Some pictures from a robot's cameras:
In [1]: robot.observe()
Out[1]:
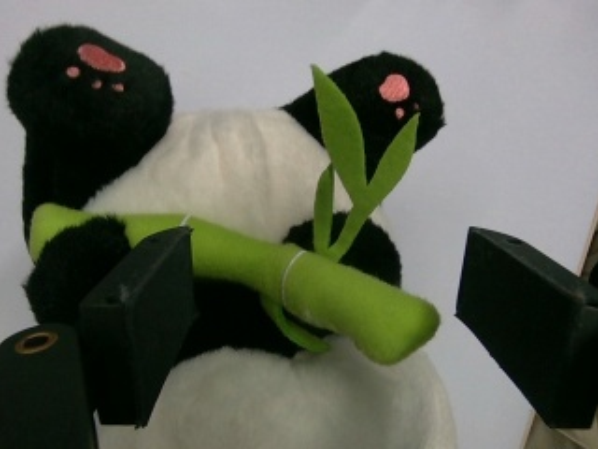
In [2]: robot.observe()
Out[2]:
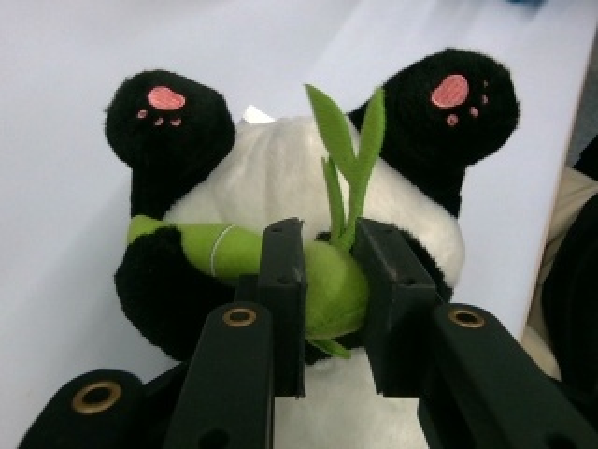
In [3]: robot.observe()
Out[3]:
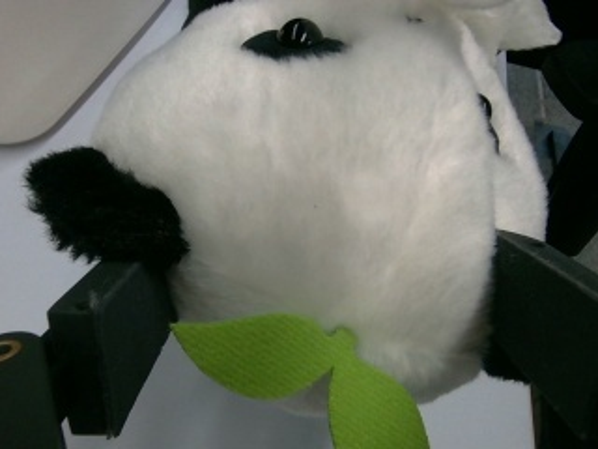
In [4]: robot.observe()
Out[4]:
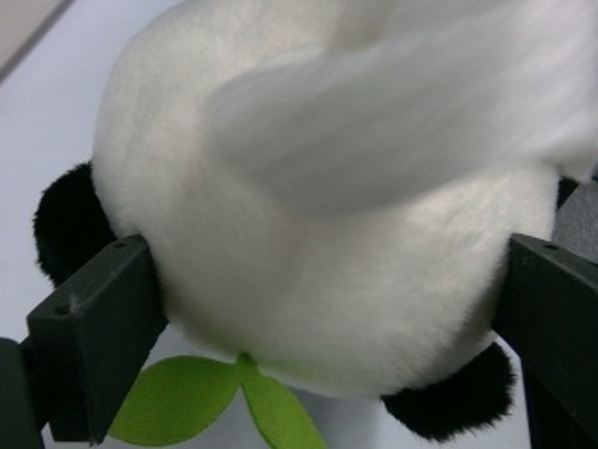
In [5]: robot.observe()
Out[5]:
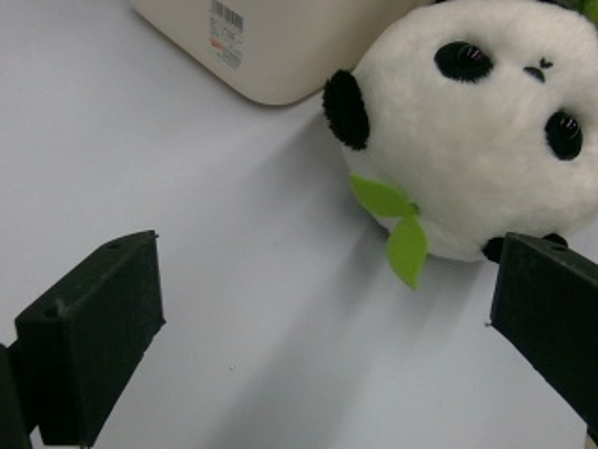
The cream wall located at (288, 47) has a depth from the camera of 0.227 meters.
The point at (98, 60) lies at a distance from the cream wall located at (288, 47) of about 0.139 meters.
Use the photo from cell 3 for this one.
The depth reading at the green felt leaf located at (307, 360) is 0.078 meters.
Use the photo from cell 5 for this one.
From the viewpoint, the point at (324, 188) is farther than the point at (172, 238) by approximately 0.039 meters.
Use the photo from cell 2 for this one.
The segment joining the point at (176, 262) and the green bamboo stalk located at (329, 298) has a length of 0.056 meters.
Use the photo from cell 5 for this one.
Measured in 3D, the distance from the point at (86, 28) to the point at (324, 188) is 0.207 meters.
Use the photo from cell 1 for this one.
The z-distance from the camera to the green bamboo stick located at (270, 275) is 0.120 meters.
